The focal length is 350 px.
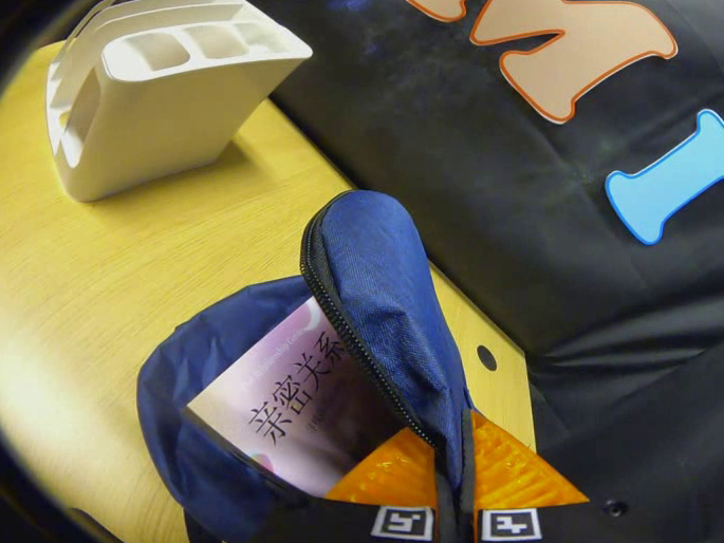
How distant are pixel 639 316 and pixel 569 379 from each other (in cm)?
23.6

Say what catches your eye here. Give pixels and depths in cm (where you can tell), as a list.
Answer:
- yellow table [101,275]
- blue schoolbag [376,294]: 10.7 cm
- pink book [293,401]
- bookshelf [155,94]

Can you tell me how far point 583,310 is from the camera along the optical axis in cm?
52.6

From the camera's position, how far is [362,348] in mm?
105

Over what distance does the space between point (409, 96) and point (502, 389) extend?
1.870 feet

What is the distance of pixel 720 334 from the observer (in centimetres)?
40.5

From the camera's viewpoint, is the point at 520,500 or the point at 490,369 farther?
the point at 490,369

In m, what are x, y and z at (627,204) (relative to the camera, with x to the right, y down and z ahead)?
(0.408, -0.126, 0.402)

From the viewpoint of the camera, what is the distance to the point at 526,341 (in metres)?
0.617

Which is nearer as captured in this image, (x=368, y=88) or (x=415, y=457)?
(x=415, y=457)

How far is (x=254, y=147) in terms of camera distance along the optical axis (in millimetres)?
446

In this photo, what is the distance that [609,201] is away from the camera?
415 millimetres

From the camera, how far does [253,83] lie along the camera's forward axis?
275 millimetres

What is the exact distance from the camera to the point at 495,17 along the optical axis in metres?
0.331

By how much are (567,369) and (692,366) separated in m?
0.322

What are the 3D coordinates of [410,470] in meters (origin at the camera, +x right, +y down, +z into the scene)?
(0.010, 0.071, 0.089)

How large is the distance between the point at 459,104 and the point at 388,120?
0.118m

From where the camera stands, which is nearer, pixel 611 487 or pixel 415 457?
pixel 415 457
